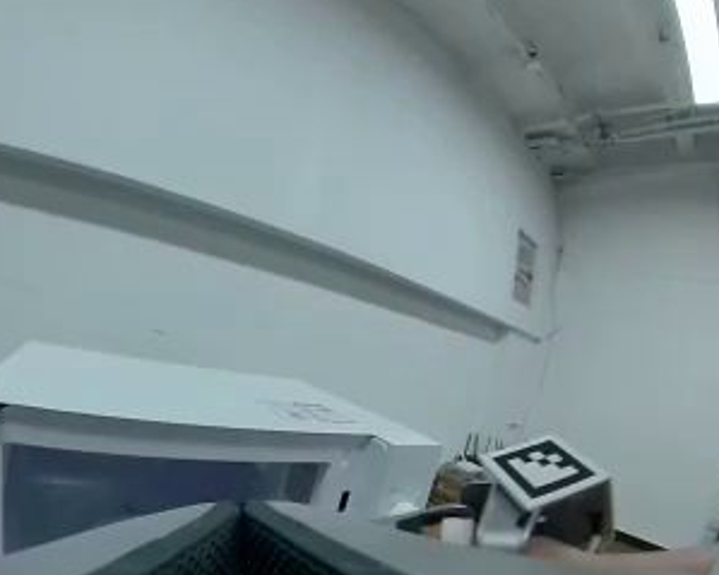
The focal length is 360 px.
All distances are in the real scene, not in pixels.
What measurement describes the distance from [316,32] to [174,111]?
33.33 inches

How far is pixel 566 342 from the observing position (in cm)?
323.3

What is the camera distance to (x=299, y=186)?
57.31 inches

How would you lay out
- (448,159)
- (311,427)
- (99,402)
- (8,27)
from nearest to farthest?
(99,402) → (311,427) → (8,27) → (448,159)

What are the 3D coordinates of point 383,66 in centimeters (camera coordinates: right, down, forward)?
(17.8, -114.8, 183.7)

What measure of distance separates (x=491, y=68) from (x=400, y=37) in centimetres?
83.2

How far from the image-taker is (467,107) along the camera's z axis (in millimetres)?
2403

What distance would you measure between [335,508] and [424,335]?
2008mm

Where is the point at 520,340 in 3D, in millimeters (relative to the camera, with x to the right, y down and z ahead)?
(1357, 414, 3103)

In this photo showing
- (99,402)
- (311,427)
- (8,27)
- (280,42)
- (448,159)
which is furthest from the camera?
(448,159)

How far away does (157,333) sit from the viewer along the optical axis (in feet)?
3.86

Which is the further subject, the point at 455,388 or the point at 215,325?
the point at 455,388

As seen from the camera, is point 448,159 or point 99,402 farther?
point 448,159

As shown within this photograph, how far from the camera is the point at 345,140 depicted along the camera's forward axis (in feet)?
5.36

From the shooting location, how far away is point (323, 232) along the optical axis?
153.9cm

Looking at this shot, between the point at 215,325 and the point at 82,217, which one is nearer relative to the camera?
the point at 82,217

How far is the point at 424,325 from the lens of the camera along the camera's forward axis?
7.504 ft

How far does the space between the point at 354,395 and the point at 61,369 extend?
172.4 cm

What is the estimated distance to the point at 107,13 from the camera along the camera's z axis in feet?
2.98

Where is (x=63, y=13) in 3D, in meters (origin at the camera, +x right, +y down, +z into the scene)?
(-0.881, -0.978, 0.803)

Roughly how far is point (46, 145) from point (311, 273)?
1186 mm

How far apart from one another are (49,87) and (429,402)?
2.52 metres

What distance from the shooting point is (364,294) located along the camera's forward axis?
192.5 centimetres
